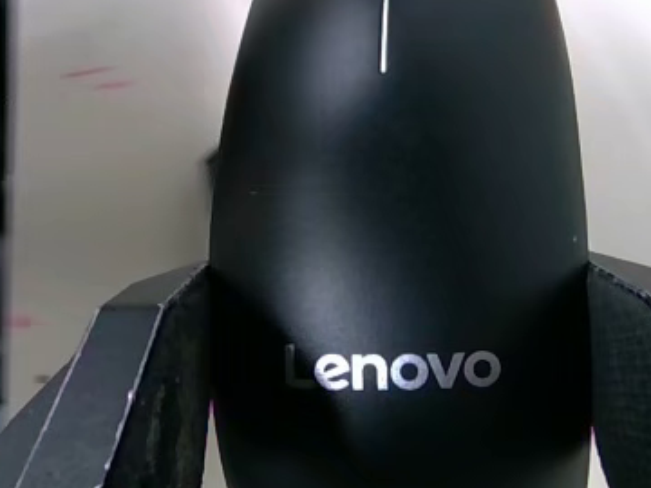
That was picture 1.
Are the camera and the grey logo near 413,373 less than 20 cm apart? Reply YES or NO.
YES.
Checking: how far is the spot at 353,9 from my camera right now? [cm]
10.1
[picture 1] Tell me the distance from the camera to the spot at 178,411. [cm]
7.7
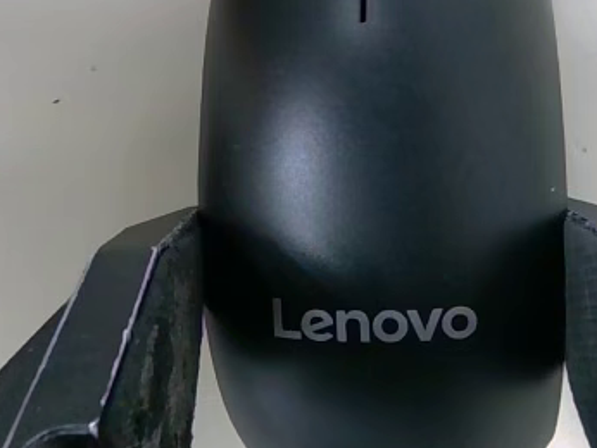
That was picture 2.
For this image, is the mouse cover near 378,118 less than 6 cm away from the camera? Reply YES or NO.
NO.
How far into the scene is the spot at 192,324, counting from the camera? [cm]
8.8
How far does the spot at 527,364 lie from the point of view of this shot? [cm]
8.6
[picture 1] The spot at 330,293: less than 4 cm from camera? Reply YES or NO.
NO.
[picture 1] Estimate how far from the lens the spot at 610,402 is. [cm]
8.4
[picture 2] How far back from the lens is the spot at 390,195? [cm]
8.4
